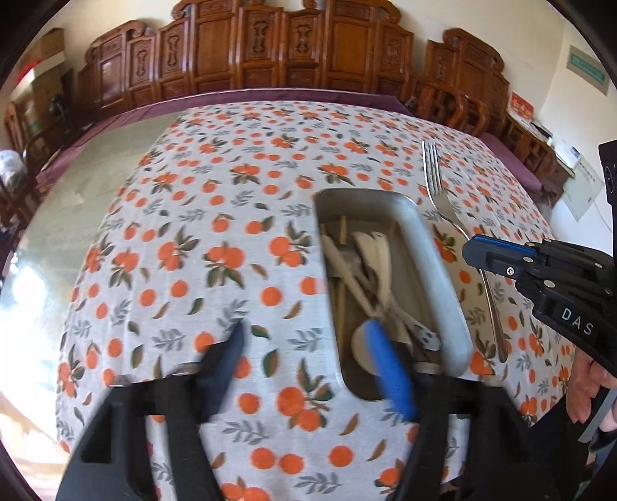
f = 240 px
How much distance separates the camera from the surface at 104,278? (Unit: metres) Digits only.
0.220
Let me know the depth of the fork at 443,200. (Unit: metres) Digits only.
0.152
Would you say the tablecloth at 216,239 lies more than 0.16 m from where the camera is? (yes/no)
yes
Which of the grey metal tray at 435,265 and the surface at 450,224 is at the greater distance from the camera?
surface at 450,224
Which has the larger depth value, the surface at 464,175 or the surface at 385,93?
surface at 385,93
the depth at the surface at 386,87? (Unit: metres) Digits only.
0.986
